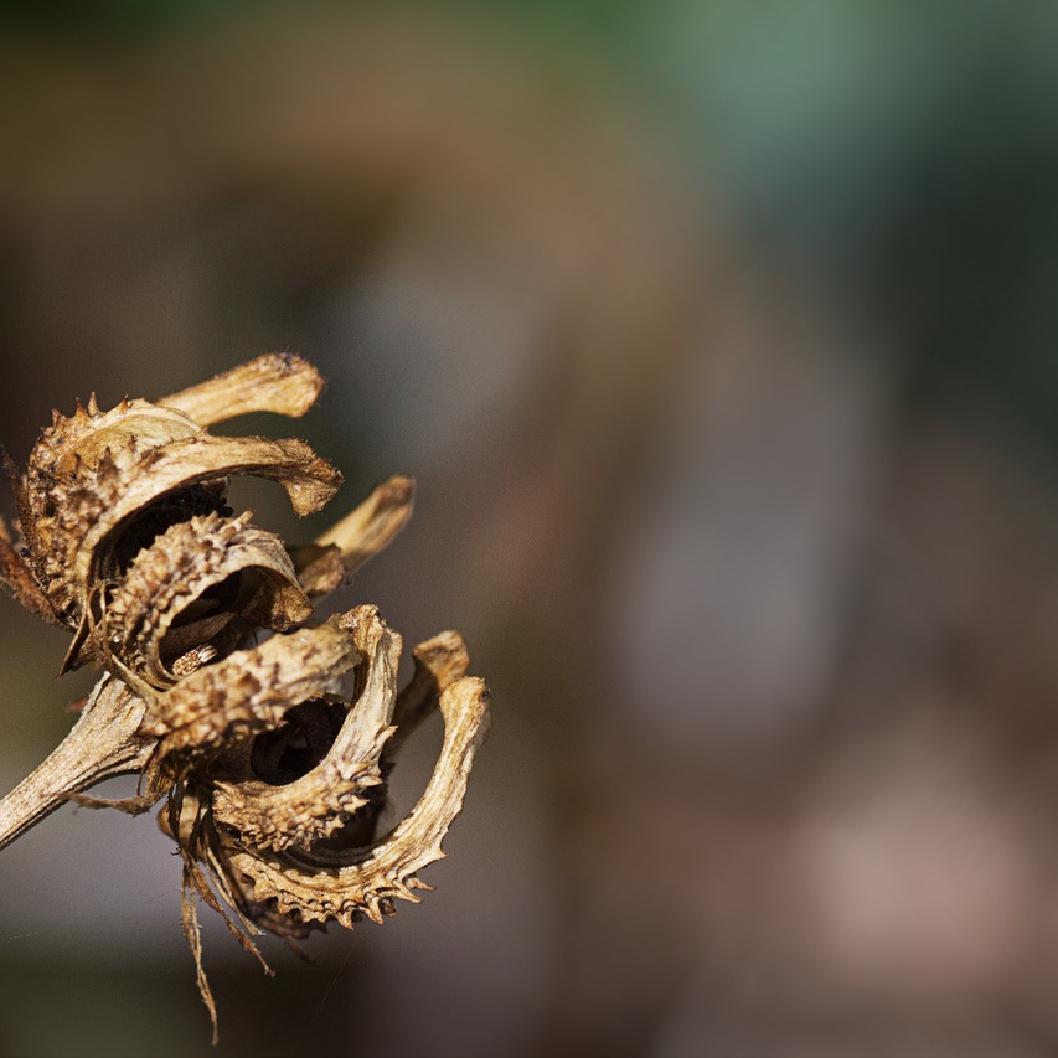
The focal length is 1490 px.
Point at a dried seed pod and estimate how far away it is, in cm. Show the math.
Position in the image: (242, 651)
Endpoints: (94, 403), (385, 914)
Apparent size = sqrt((385 - 94)**2 + (914 - 403)**2) = 588 px
True size ~ 2.3 cm
Distance = focal length * true size / apparent size = 1490 * 2.3 / 588 = 5.8 cm
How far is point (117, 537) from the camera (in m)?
0.057
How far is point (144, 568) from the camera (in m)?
0.056
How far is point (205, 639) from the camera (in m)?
0.059
